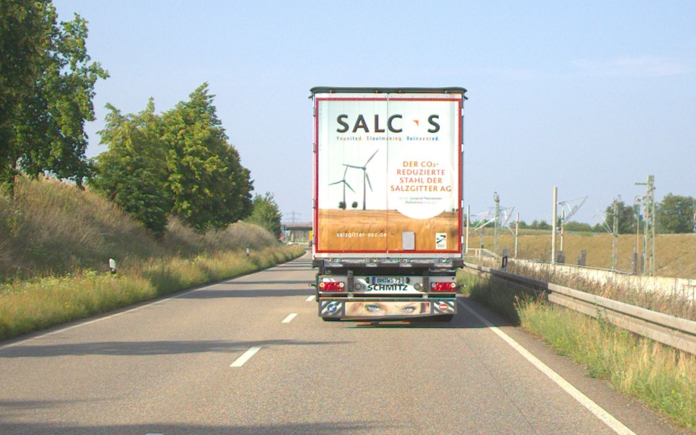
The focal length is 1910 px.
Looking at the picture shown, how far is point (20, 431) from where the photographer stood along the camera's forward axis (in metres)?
15.4

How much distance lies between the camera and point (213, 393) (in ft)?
62.1

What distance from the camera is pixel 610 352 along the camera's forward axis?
22.2 meters

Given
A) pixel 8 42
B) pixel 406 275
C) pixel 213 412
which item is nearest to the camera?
pixel 213 412

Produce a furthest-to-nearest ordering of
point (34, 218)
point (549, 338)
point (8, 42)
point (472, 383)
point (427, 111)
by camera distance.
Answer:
point (34, 218) → point (8, 42) → point (427, 111) → point (549, 338) → point (472, 383)

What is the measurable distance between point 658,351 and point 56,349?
959 centimetres

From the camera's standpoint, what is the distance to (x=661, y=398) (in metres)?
17.3

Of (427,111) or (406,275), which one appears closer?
(427,111)

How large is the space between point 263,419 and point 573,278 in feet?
59.7

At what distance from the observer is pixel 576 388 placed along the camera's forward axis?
1958 centimetres

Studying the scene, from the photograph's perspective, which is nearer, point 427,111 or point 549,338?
point 549,338

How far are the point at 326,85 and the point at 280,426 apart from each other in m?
16.0

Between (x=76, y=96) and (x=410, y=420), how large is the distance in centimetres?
4729

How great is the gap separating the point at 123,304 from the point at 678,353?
21.1 metres

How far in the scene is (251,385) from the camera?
19829 mm

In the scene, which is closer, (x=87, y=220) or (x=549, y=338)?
(x=549, y=338)

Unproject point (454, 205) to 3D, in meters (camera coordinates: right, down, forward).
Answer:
(1.74, -0.19, 31.30)

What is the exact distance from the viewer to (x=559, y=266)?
37.2 m

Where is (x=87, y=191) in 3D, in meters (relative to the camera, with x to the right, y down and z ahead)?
(-10.24, -1.03, 75.71)

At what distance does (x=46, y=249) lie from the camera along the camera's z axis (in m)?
53.8

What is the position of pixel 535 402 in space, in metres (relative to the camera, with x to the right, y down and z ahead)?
(1.79, 1.75, 18.19)

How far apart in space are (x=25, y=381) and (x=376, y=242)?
11440 mm

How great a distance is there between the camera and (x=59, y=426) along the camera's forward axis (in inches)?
615
